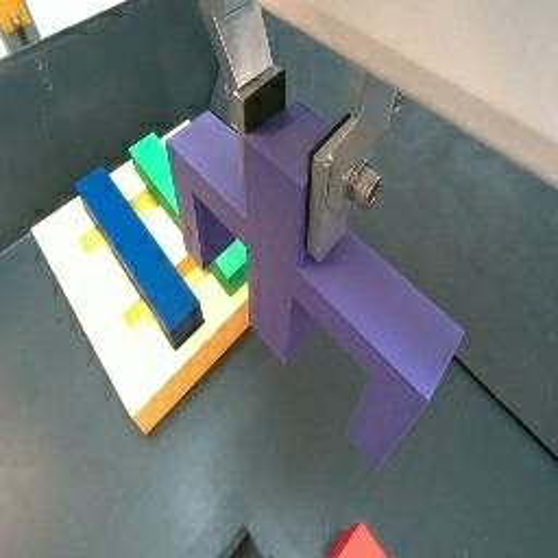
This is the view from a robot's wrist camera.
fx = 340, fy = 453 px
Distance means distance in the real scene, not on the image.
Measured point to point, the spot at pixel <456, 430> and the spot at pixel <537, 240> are 6.9 inches apart.
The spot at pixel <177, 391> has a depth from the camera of 14.1 inches.
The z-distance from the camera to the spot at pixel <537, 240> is 14.0 inches.
